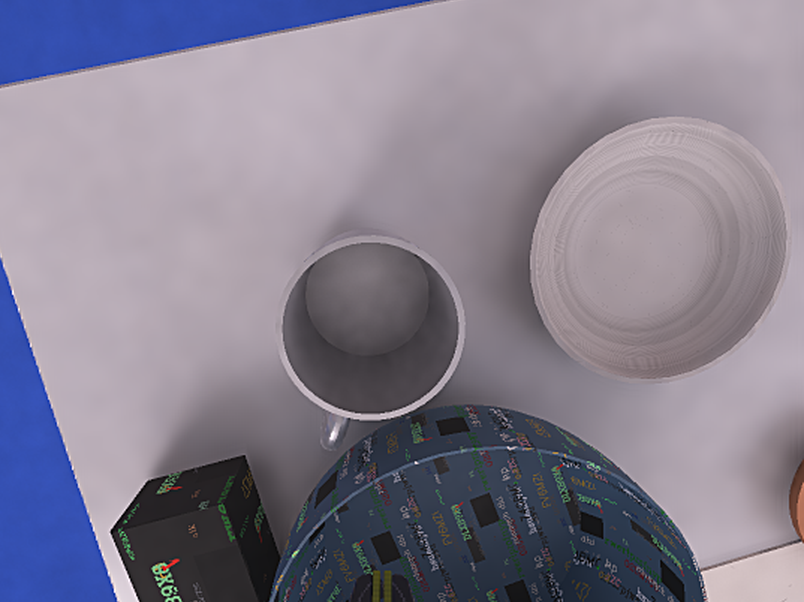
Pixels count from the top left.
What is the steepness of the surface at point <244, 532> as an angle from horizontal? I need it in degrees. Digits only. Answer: 89
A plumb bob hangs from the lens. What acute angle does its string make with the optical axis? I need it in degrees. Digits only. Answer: 11
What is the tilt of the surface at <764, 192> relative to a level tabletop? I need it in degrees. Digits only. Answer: 53
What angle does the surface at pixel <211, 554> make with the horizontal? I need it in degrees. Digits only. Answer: 0
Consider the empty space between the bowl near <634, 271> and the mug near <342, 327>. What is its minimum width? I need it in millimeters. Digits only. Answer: 48
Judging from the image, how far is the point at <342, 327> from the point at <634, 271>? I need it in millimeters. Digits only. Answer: 168
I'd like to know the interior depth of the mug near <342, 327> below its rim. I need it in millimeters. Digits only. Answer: 85
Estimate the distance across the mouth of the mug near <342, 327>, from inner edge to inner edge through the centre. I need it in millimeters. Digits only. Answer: 72
